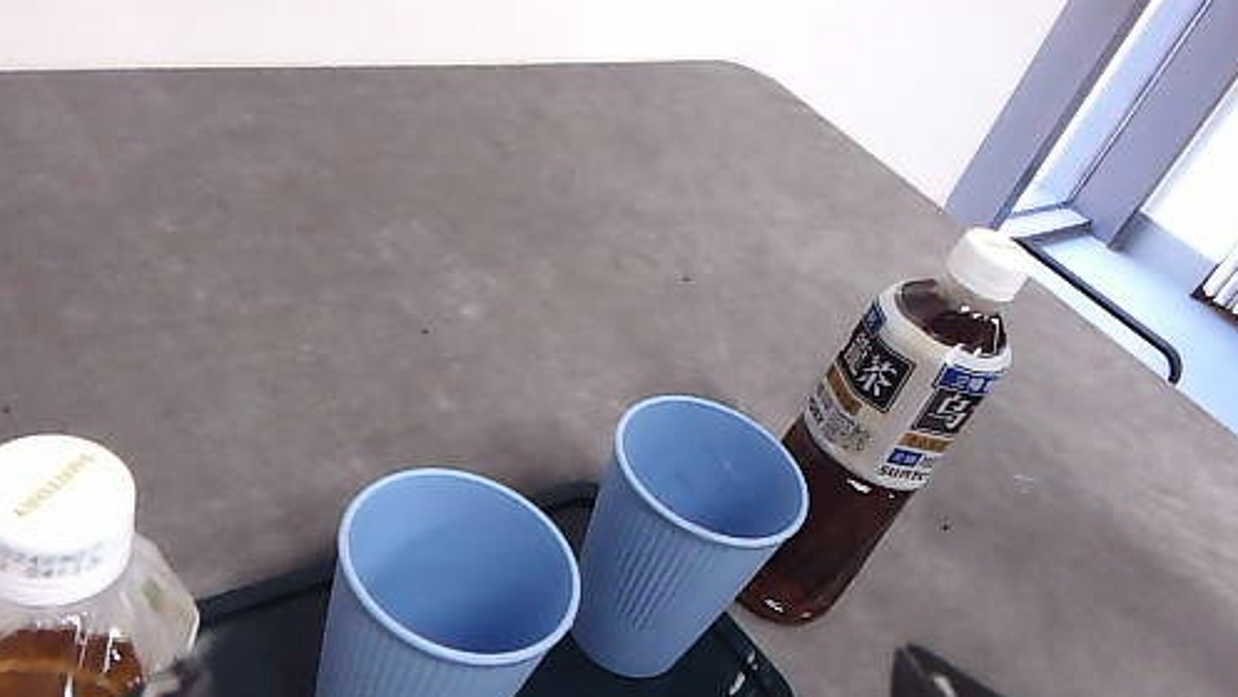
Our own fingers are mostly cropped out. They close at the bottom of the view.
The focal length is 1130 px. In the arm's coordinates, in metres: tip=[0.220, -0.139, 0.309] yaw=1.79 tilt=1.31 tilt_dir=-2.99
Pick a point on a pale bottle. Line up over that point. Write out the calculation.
Pale bottle: pixel (28, 626)
Going straight down, the gripper lands: below the image
Offset right in the image ≈ -0.081 m
Offset up in the image ≈ 0.072 m
Image right, in the arm's axes = (cos(yaw), sin(yaw)) = (cos(1.79), sin(1.79)) = (-0.217, 0.976)
Image up, in the arm's axes = (-sin(yaw), cos(yaw)) = (-0.976, -0.217)
Move = offset right × image right + offset up × image up = -0.081 × (-0.217, 0.976) + 0.072 × (-0.976, -0.217) = (-0.053, -0.095) m
Goal = tip + move = (0.220, -0.139) + (-0.053, -0.095) = (0.167, -0.234) m
Length of the move = √((-0.053)² + (-0.095)²) = 0.109 m
Lined up already (within 0.02 m)? 0.109 ≥ 0.02, so no
